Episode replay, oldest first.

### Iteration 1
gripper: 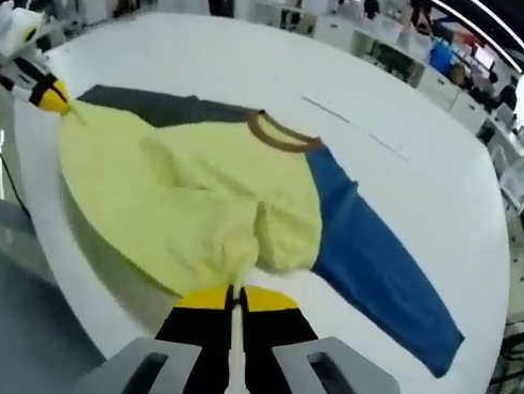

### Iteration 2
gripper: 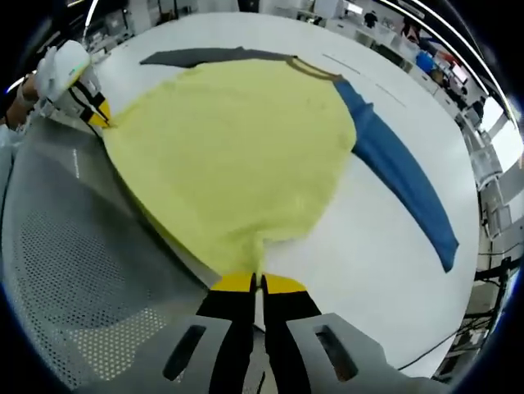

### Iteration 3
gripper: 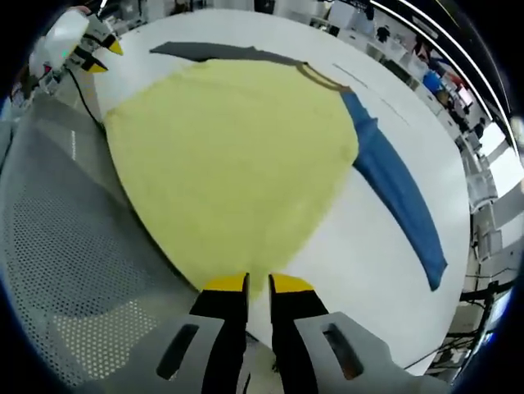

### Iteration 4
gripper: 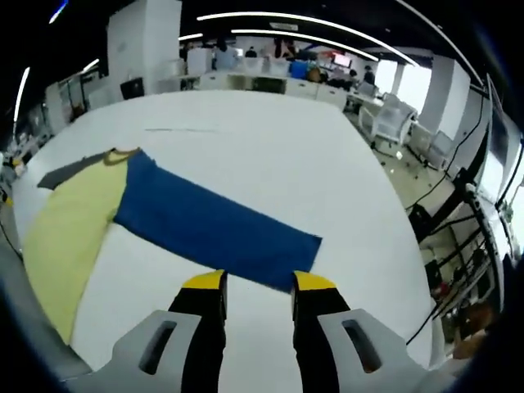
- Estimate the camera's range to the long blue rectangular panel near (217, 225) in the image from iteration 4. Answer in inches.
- 8.8 in.
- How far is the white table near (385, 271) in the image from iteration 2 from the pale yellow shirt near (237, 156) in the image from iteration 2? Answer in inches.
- 8.6 in.
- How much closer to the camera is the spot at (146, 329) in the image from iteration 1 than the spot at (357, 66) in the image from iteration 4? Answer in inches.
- 121.3 in.
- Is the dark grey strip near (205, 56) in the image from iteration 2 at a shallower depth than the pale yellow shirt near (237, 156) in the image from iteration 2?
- No.
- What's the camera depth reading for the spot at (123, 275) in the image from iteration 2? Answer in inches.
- 5.3 in.
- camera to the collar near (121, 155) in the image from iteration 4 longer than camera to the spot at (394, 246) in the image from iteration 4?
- Yes.
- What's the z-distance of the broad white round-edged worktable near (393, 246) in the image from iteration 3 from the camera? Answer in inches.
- 6.9 in.
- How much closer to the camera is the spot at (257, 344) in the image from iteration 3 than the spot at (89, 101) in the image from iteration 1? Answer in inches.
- 10.4 in.
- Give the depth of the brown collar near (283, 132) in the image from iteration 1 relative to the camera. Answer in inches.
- 15.2 in.
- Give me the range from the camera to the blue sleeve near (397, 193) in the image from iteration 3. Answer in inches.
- 8.2 in.
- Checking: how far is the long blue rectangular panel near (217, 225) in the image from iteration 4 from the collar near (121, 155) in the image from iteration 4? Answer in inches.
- 14.1 in.
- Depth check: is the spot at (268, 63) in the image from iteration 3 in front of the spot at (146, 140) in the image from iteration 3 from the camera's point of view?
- No.
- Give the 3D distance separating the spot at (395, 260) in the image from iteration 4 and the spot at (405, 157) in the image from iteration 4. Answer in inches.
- 134.4 in.
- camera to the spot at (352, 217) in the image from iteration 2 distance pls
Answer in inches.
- 6.7 in.
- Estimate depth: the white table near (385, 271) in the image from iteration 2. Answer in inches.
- 5.8 in.
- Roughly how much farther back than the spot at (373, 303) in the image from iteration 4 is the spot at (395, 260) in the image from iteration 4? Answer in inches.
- 1.6 in.
